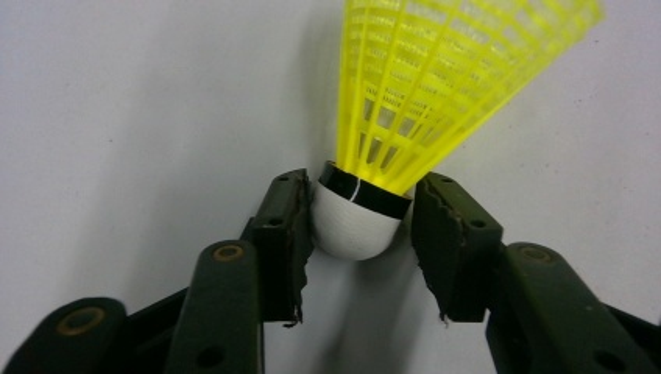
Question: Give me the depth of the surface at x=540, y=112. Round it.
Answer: 0.11 meters

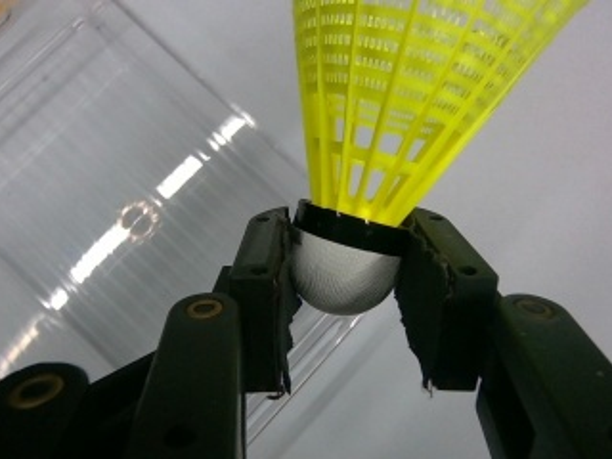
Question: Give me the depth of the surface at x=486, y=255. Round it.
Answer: 0.27 meters

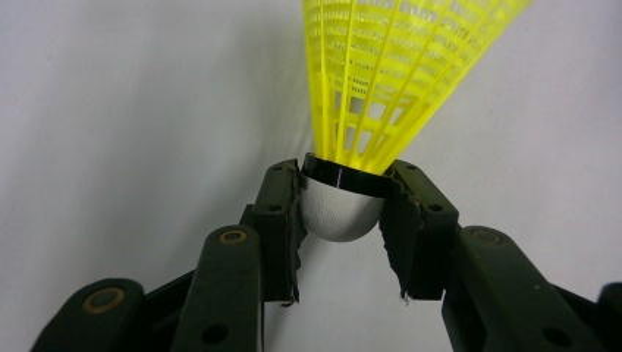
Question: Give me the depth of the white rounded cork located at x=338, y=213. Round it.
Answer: 0.08 meters

